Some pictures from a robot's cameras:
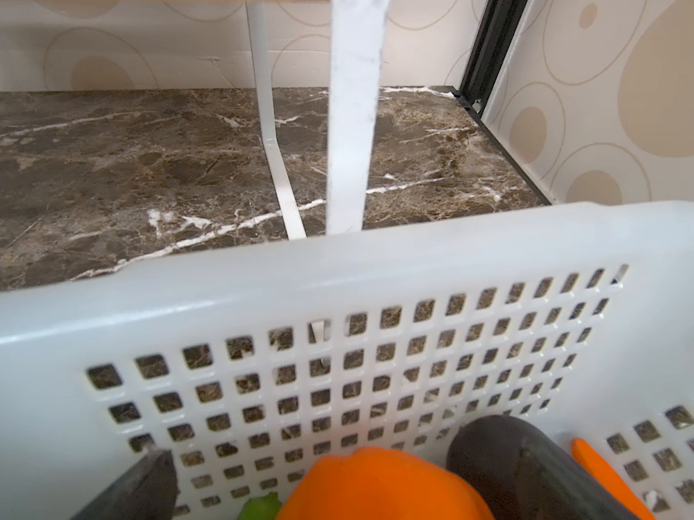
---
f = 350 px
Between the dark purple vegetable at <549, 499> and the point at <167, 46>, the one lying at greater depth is the point at <167, 46>.
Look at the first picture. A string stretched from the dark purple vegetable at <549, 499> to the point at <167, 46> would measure 18 inches.
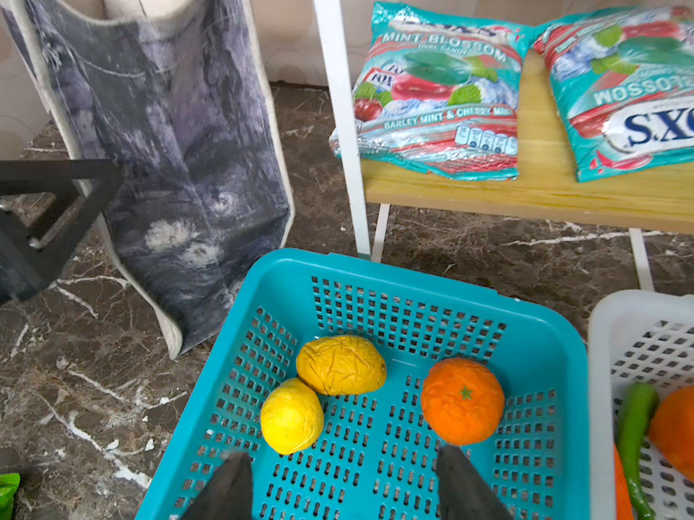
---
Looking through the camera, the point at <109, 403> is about 14 inches away.
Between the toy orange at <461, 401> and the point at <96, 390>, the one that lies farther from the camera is the point at <96, 390>.
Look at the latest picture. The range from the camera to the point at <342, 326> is 13 inches.
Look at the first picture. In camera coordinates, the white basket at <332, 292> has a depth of 3 inches.
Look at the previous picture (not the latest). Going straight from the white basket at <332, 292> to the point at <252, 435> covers 2 inches.
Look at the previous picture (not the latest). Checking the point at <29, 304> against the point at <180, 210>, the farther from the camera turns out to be the point at <180, 210>.
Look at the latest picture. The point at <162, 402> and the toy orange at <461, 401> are 12 inches apart.
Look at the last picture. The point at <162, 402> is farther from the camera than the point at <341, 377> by 2 inches.
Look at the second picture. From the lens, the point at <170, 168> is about 10 inches away.
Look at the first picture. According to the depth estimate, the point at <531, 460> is 3 inches from the camera.
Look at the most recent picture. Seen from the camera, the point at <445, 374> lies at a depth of 12 inches.
